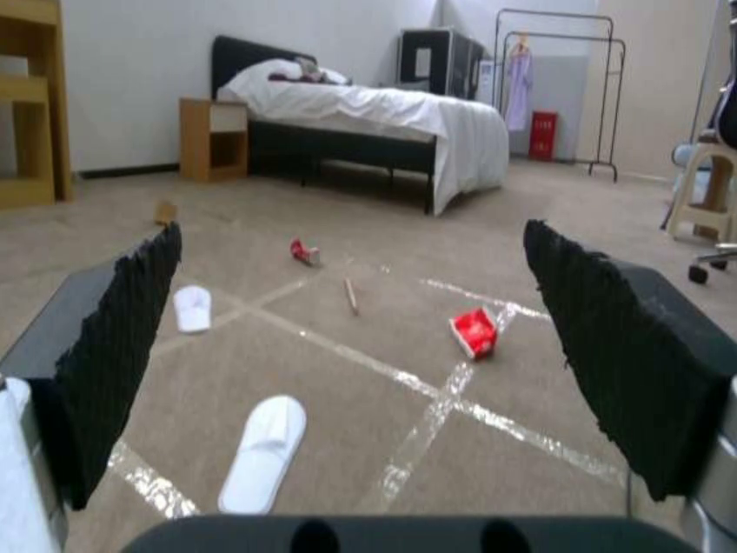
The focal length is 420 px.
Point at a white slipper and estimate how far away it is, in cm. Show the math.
Position in the image: (275, 428)
Edges: (238, 447), (287, 466)
Apparent size = sqrt((287 - 238)**2 + (466 - 447)**2) = 53 px
Physical size ~ 9.4 cm
Depth = focal length * physical size / apparent size = 420 * 9.4 / 53 = 74.5 cm
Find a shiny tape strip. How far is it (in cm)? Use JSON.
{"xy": [474, 410], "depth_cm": 90.4}
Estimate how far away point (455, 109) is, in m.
2.65
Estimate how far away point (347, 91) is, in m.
2.86
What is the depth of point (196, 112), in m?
2.99
